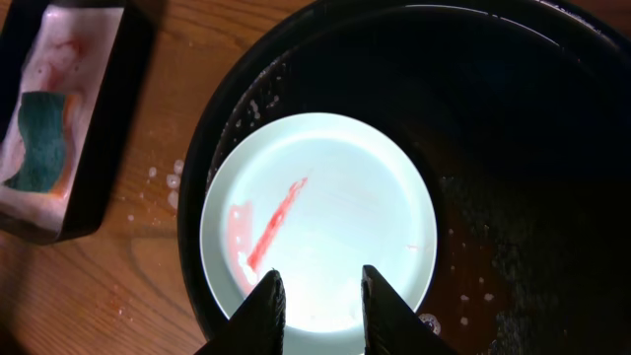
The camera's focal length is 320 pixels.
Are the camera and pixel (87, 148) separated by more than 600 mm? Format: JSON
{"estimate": false}
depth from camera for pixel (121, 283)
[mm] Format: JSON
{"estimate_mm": 319}
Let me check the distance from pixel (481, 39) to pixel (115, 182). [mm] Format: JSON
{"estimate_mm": 368}
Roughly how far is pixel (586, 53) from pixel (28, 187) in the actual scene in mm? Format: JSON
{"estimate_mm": 510}
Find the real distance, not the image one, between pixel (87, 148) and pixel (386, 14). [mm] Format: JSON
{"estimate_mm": 298}
